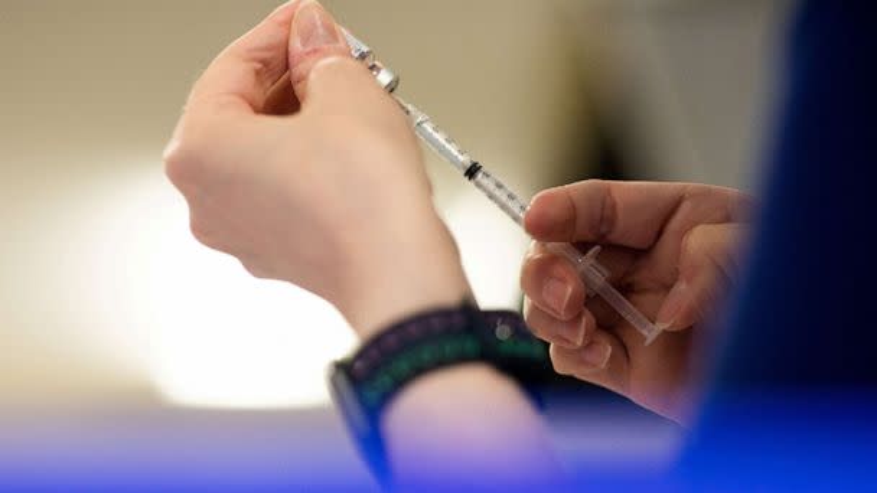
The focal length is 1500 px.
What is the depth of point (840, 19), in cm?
42.2
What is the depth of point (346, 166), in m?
0.43
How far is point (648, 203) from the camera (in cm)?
54.2
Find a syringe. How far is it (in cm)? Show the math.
Pixel: (504, 196)
Endpoints: (345, 35), (657, 338)
Apparent size = √((657 - 345)² + (338 - 35)²) = 435 px
Physical size ≈ 15.6 cm
Distance from the camera = focal length × physical size / apparent size = 1500 × 15.6 / 435 = 53.8 cm
